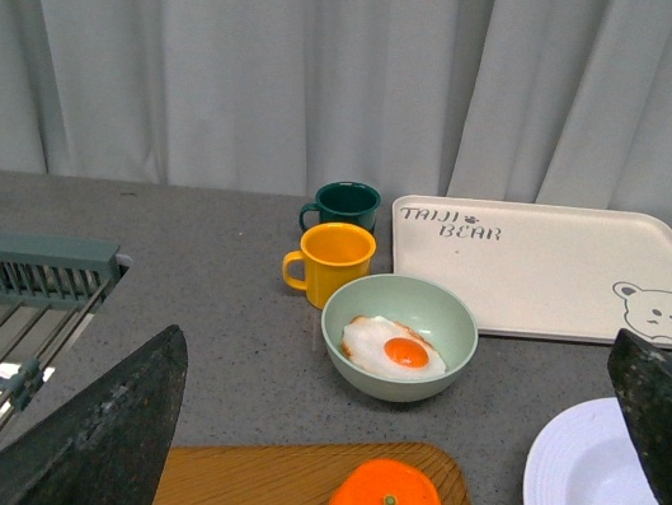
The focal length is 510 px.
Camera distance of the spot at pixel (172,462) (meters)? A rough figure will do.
0.37 meters
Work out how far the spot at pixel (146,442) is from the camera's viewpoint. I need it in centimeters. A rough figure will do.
8 centimeters
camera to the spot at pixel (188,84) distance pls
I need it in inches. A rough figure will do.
27 inches
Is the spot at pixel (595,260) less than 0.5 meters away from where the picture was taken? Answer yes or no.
no
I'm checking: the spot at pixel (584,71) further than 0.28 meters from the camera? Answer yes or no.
yes
